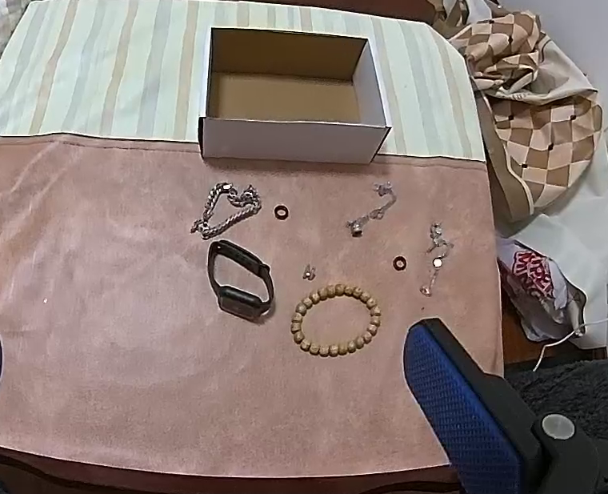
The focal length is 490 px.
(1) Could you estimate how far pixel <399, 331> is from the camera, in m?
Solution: approx. 0.455m
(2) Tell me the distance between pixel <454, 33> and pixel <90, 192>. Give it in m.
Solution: approx. 0.854m
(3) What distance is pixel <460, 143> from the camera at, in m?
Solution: approx. 0.547m
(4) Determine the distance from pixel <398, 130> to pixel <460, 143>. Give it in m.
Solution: approx. 0.078m
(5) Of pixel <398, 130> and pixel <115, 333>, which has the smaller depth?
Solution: pixel <115, 333>
